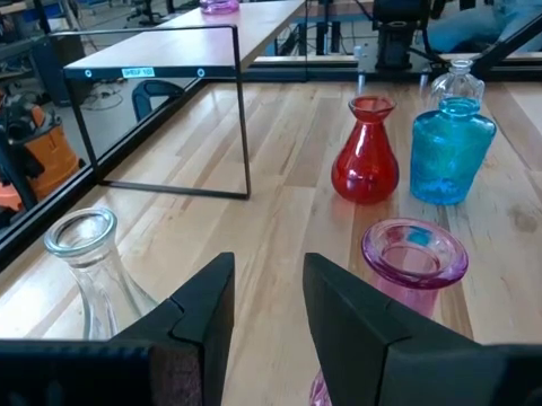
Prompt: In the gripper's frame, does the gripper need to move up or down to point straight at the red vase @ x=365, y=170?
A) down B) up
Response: A

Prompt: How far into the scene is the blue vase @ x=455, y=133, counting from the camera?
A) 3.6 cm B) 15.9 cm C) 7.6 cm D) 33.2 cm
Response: D

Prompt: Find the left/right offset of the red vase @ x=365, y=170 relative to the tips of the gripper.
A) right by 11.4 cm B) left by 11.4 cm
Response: A

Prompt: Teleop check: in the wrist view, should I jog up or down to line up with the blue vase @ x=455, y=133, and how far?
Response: up by 0.4 cm

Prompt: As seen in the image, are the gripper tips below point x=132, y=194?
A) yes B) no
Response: A

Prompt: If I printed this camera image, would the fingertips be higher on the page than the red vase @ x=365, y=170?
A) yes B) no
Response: B

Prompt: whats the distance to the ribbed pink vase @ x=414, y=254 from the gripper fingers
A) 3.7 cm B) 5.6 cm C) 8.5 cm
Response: B

